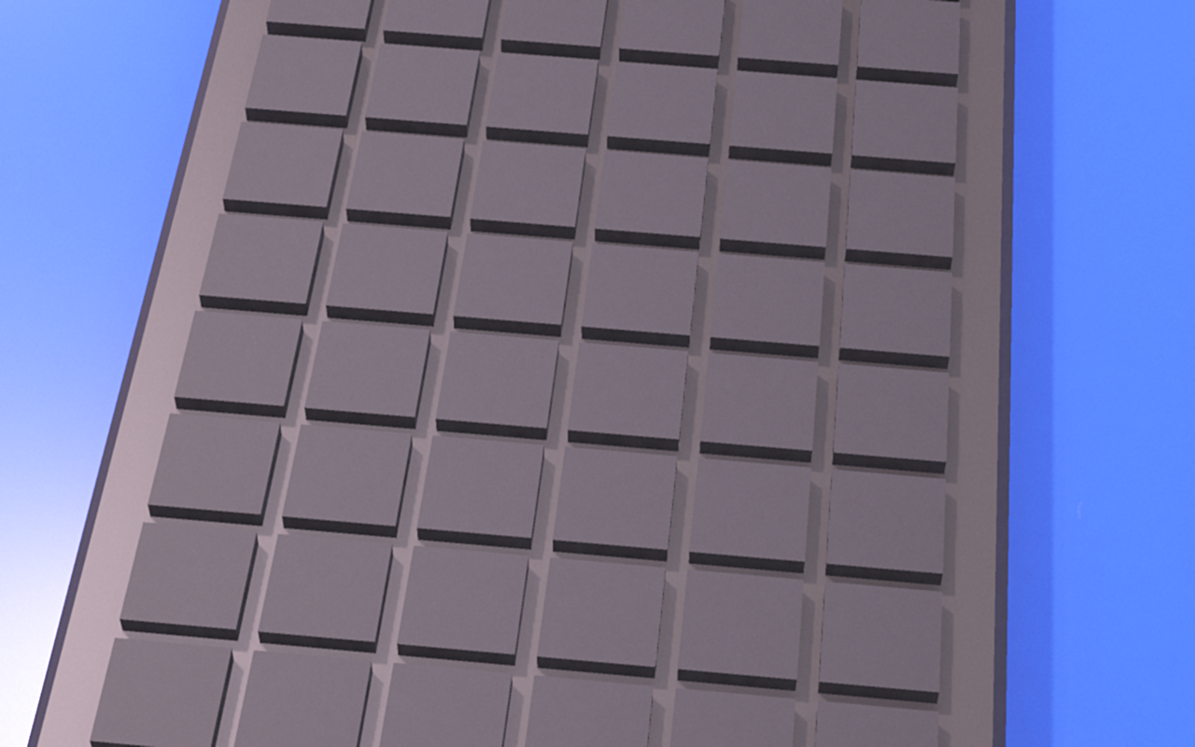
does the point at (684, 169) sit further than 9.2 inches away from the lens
yes
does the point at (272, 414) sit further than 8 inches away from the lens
yes
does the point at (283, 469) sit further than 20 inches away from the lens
no
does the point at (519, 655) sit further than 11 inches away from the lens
yes
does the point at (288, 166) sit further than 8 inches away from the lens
yes
